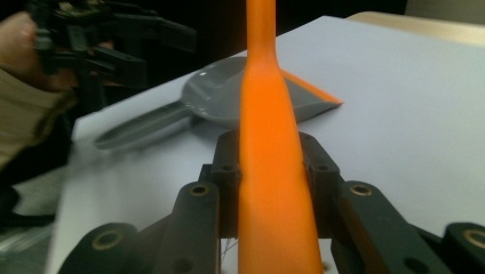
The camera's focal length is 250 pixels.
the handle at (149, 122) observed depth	0.265m
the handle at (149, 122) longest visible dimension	0.100m
